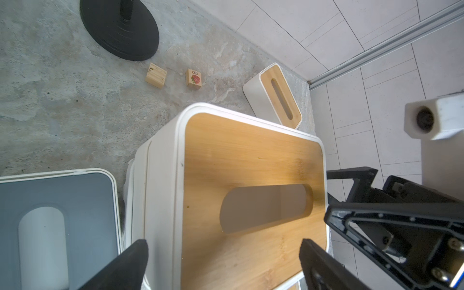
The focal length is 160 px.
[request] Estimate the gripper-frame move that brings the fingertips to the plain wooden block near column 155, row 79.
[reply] 0.121 meters left / 0.067 meters up / 0.243 meters forward
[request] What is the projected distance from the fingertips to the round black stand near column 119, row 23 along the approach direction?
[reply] about 0.261 meters
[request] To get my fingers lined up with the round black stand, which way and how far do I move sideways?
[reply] 0.170 meters left
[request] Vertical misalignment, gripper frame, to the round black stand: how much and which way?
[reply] 0.145 meters up
